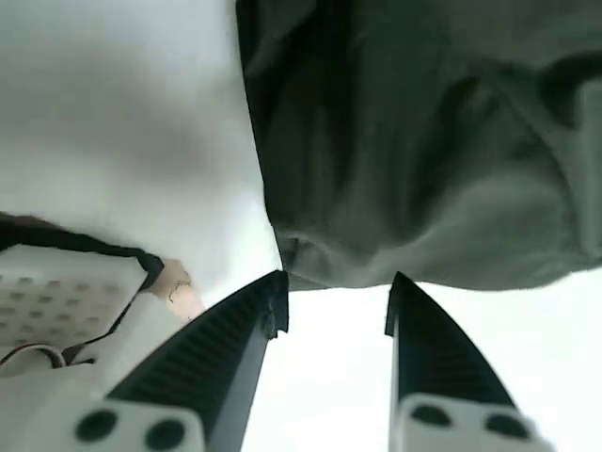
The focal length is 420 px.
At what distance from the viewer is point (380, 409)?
20.6 centimetres

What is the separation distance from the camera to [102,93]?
144mm

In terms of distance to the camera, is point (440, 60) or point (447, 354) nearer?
point (447, 354)

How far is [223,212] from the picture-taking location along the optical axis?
162mm

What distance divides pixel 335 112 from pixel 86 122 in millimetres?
87

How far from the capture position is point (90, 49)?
138mm

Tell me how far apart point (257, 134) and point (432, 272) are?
8.9cm

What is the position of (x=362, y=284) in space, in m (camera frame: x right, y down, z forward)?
(0.021, 0.024, 0.176)

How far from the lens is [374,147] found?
151 mm

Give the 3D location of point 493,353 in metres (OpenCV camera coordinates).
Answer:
(0.082, 0.057, 0.192)

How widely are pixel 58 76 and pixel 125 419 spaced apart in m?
0.120

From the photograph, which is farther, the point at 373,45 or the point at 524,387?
the point at 524,387

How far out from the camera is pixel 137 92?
5.66 inches

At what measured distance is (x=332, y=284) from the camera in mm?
177

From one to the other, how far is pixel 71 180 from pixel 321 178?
0.092 m

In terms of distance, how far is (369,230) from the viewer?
0.535 ft

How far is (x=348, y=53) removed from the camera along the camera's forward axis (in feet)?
0.454

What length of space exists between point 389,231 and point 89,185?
0.372 ft

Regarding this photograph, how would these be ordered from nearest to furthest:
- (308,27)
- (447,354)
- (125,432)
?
(125,432) < (447,354) < (308,27)

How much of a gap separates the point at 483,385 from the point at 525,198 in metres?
0.098

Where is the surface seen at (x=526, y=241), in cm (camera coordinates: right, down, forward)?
(8.5, 0.6, 16.8)

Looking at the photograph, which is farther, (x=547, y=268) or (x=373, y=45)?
(x=547, y=268)

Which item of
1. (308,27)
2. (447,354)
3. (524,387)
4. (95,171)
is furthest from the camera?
(524,387)
